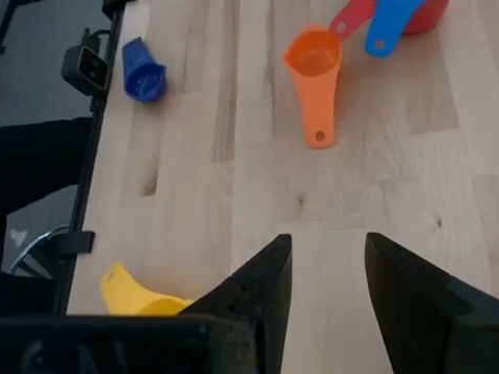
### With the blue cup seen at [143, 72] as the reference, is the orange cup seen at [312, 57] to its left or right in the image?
right

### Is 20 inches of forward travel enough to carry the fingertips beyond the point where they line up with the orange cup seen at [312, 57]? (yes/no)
yes

